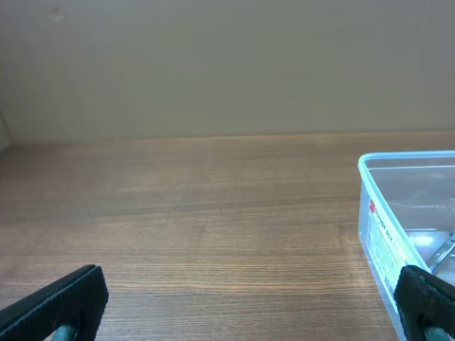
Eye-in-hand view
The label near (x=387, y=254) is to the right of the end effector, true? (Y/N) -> Y.
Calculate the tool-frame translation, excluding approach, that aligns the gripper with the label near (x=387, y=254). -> 11.0 centimetres to the right, then 10.0 centimetres down.
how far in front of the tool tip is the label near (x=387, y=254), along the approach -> 12.7 centimetres.
